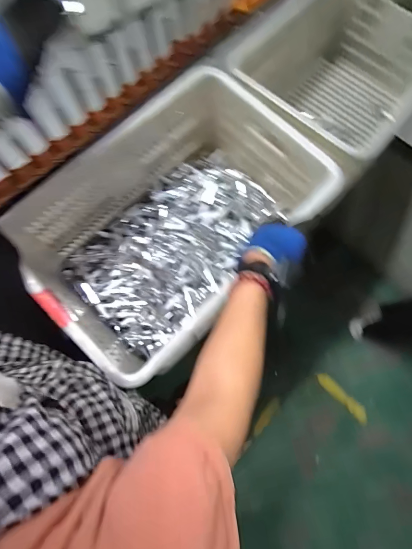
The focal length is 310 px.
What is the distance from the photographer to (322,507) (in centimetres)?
131.3

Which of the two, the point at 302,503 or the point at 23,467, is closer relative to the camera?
the point at 23,467

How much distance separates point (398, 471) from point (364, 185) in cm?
117.2

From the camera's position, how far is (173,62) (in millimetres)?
758

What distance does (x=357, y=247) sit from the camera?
1.247 m

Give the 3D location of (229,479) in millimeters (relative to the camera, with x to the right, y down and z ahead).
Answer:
(18, 156, 238)

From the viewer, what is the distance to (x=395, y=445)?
4.246ft

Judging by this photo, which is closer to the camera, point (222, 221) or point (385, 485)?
point (222, 221)

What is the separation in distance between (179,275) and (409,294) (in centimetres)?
106.6

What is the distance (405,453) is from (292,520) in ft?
1.816

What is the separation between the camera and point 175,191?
760 mm

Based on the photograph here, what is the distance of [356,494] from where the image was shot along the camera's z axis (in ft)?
4.284

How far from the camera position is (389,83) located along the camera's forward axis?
92.3 centimetres

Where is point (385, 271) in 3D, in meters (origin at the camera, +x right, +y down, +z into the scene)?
(0.743, -0.014, 1.272)

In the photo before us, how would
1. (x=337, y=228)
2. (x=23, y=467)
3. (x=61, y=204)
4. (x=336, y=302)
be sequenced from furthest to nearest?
(x=336, y=302) → (x=337, y=228) → (x=61, y=204) → (x=23, y=467)

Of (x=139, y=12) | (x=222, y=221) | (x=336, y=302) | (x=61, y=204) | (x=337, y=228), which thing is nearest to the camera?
(x=61, y=204)

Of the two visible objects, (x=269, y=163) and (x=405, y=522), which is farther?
(x=405, y=522)

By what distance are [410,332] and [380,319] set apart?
17.7 centimetres

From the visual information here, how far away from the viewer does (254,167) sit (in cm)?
75.7

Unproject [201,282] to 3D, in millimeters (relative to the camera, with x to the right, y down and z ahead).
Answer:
(-9, 16, 676)

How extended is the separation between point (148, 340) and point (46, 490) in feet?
1.492

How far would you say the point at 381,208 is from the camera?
1.109m

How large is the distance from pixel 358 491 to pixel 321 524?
208 mm
